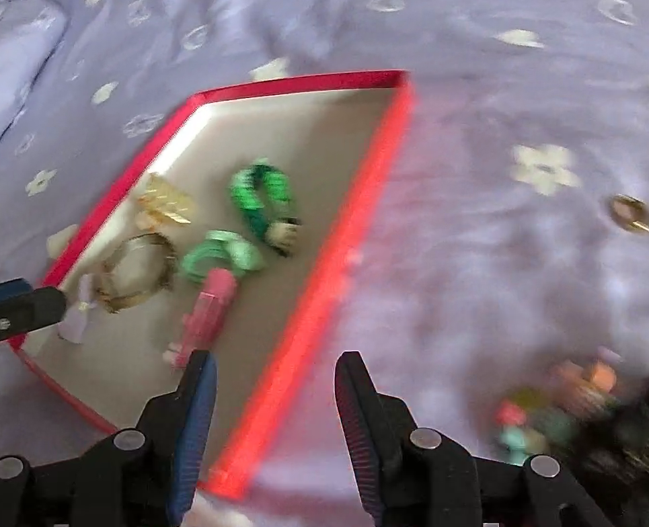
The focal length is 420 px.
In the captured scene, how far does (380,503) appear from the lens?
0.229ft

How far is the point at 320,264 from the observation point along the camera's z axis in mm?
187

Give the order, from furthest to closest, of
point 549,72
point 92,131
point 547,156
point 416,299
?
point 92,131 → point 549,72 → point 547,156 → point 416,299

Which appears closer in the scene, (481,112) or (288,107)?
(481,112)

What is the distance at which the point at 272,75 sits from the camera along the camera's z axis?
0.378 m

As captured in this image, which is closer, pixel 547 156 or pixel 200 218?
pixel 547 156

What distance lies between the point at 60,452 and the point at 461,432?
0.658 ft

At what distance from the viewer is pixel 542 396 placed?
0.150 meters

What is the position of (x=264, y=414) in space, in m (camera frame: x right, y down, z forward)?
(-0.023, 0.061, 0.159)

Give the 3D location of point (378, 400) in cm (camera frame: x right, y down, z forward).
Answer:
(1.4, 3.3, 9.5)

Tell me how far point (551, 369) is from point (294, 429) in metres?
0.115

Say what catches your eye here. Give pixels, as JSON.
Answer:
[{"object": "small gold ring", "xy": [632, 214]}]

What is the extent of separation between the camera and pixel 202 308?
0.691ft

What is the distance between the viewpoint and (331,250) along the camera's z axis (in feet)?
0.625

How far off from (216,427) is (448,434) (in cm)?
10.5

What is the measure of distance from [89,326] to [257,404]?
6.23 inches

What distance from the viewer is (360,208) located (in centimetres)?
21.5

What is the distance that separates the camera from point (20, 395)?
216 mm
